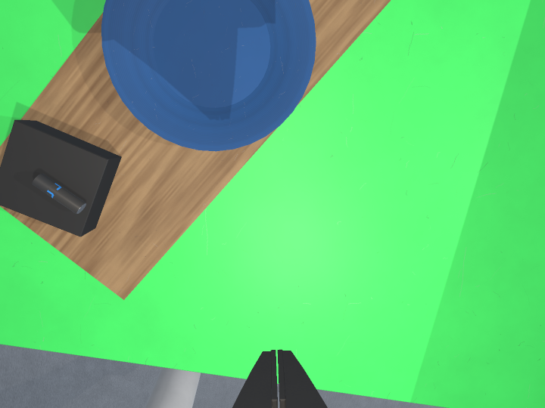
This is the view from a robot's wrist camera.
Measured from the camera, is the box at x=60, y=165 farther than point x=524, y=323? No
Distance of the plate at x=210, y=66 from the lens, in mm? 376
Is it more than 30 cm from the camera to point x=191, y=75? Yes
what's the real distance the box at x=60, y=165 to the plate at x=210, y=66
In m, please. 0.182
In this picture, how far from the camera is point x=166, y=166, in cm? 39.9
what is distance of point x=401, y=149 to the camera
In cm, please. 40.4
